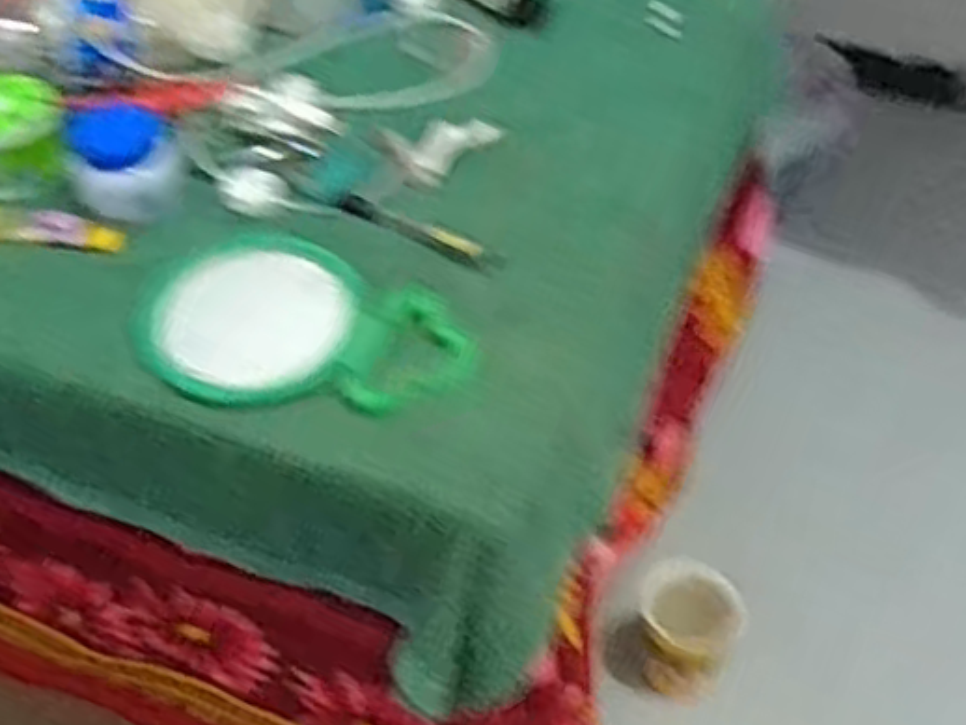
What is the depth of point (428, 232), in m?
0.660
